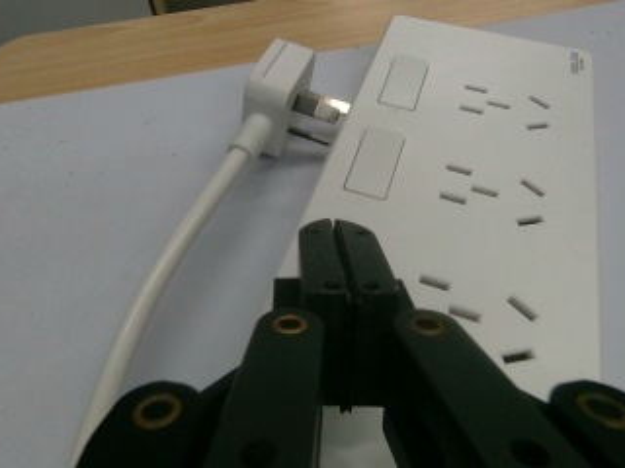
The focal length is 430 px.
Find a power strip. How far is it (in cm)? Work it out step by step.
Position in the image: (459, 168)
Edges: (321, 177), (595, 231)
Size in pixels = √((595 - 321)² + (231 - 177)²) = 279 px
Real size ≈ 8.5 cm
Distance from the camera = focal length × real size / size in pixels = 430 × 8.5 / 279 = 13.1 cm
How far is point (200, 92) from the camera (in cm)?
20.0
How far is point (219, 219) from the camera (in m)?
0.161
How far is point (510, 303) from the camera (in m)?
0.114
